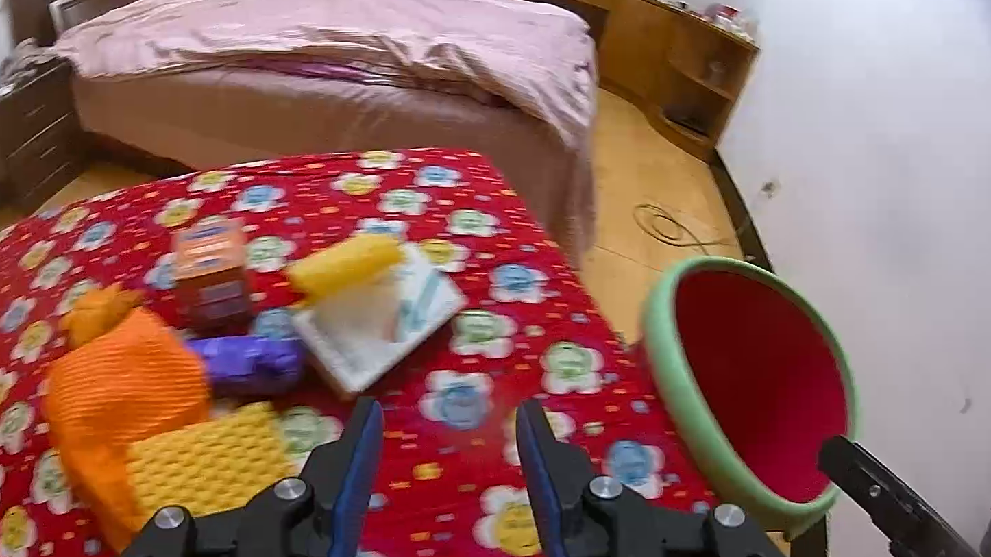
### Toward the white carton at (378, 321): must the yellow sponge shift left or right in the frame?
right

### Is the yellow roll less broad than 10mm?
no

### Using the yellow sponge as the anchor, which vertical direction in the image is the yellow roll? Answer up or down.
up

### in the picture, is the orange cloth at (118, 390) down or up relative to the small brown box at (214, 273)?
down

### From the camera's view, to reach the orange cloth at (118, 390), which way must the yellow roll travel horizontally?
left

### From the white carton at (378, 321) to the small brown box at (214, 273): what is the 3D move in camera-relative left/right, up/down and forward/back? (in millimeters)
left by 92mm, up by 26mm, back by 15mm

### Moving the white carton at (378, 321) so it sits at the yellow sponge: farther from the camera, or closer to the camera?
closer

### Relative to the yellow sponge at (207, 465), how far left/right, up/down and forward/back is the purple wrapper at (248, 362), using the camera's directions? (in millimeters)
right by 3mm, up by 39mm, forward by 44mm

